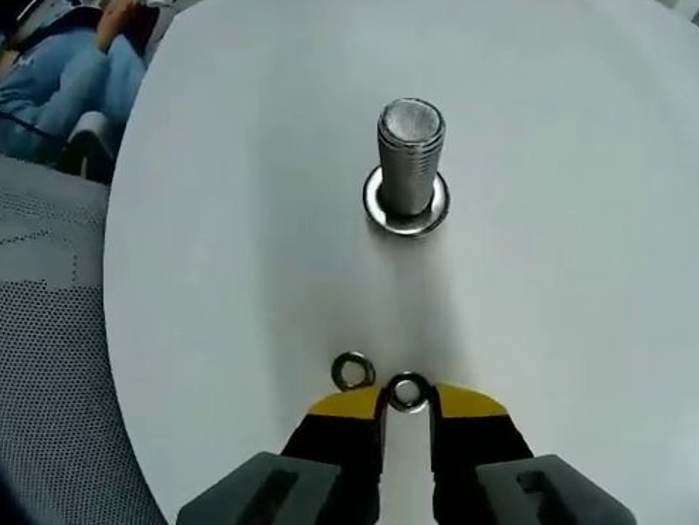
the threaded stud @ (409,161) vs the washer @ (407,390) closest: The threaded stud.
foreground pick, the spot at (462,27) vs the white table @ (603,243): The white table @ (603,243).
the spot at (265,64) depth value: 17.7cm.
